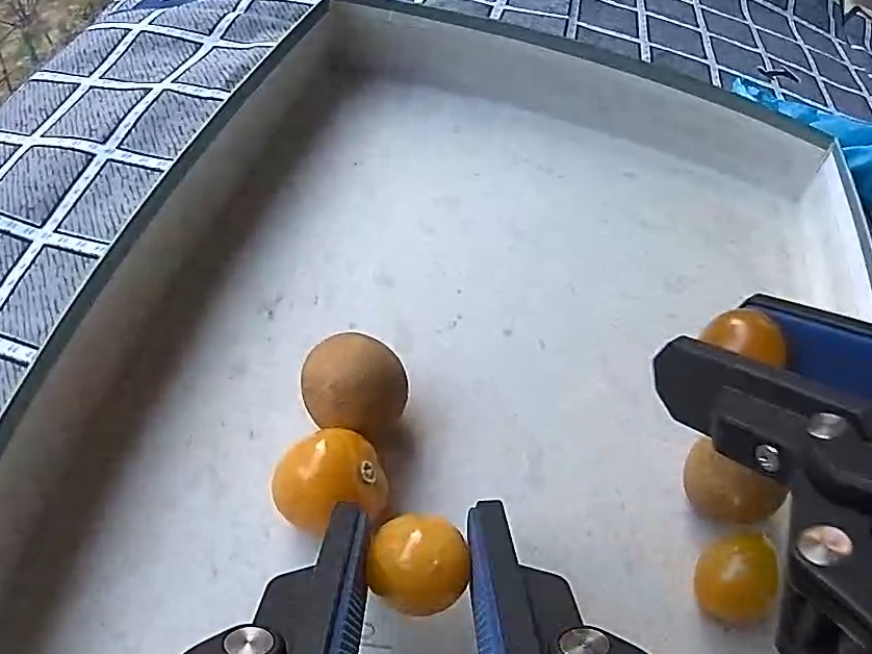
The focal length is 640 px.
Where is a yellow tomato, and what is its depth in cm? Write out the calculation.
Pixel: (418, 563)
Edge pixels: (418, 513), (418, 617)
Span in the image = 617 − 513 = 104 px
Physical span ≈ 1.9 cm
Distance = focal length × physical span ÷ span in the image = 640 × 1.9 ÷ 104 = 11.7 cm
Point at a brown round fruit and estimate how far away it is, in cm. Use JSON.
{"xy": [356, 384], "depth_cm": 13.9}
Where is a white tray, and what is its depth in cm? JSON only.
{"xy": [517, 228], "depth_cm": 19.6}
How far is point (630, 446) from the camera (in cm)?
15.7
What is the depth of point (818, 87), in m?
0.29
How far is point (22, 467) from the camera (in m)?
0.12
